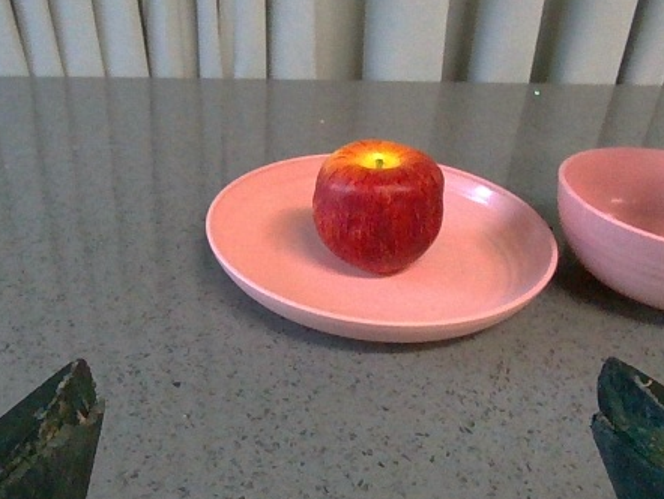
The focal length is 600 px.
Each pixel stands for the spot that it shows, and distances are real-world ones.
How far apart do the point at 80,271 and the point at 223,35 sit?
43.9 cm

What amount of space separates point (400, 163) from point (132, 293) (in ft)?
0.521

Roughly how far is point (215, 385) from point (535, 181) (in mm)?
329

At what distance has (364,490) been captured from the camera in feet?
0.715

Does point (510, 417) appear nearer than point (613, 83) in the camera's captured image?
Yes

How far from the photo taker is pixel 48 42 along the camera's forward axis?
0.660m

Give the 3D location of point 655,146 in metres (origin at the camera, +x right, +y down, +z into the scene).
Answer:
(0.297, -0.095, 0.574)

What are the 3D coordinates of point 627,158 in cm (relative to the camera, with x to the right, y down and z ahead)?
(18.4, -5.7, 38.8)

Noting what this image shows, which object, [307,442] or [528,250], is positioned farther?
[528,250]

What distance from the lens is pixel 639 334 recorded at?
12.34 inches

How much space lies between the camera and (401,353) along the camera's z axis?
0.286 metres

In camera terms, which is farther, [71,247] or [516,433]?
[71,247]

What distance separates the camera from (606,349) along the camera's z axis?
30.0 centimetres

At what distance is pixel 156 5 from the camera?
651 millimetres

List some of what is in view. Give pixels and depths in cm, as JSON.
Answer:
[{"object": "grey speckled tabletop", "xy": [29, 295], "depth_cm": 30.7}]

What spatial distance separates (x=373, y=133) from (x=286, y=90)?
0.497 ft

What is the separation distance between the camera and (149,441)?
22.9 cm

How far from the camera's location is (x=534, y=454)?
0.239 metres
